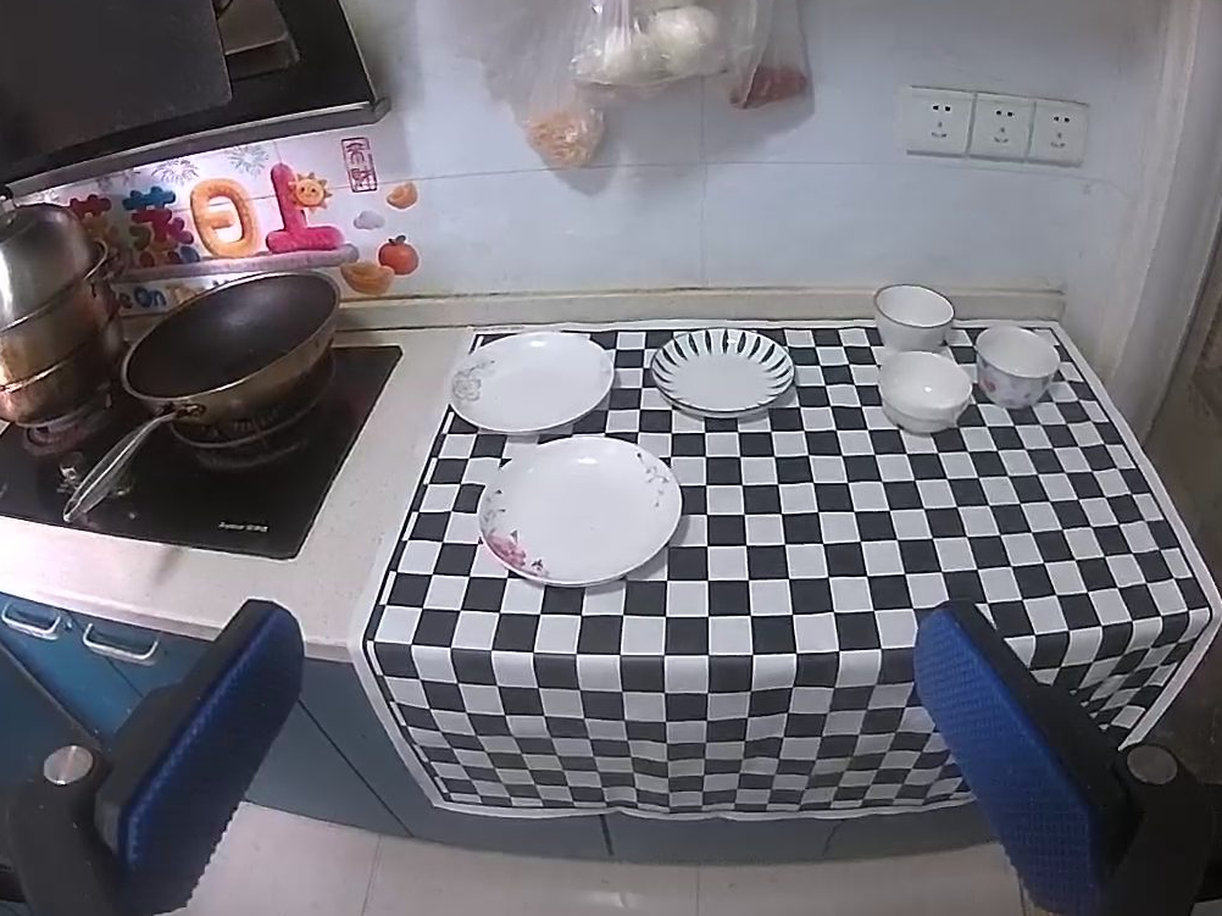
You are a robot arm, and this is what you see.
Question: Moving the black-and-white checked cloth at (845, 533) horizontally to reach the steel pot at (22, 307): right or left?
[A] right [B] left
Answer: B

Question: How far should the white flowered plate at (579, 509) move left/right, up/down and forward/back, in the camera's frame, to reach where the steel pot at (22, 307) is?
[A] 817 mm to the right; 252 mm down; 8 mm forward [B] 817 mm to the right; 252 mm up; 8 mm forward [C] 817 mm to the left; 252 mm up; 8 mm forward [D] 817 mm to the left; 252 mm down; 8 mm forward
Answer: C

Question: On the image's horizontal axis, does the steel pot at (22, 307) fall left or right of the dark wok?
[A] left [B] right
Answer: A

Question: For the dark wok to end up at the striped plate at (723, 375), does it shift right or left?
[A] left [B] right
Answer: B

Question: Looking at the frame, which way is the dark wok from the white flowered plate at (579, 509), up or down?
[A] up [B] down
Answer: A

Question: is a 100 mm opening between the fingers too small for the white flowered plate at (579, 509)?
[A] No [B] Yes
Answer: B

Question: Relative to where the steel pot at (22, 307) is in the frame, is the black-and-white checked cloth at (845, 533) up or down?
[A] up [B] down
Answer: B

